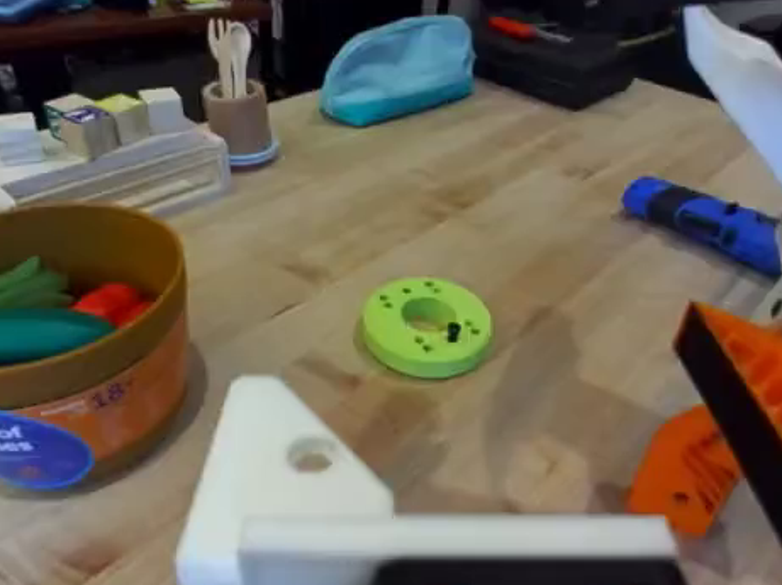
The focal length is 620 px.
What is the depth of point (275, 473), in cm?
10.1
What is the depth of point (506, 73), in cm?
83.2
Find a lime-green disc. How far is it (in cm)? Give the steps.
Location: (424, 323)
Endpoints: (362, 327), (491, 327)
Size in pixels = 491 − 362 = 129 px
Actual size ≈ 8.6 cm
Distance = focal length × actual size / size in pixels = 620 × 8.6 / 129 = 41.3 cm
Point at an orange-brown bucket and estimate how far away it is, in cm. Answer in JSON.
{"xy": [56, 419], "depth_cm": 27.6}
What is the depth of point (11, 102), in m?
2.46
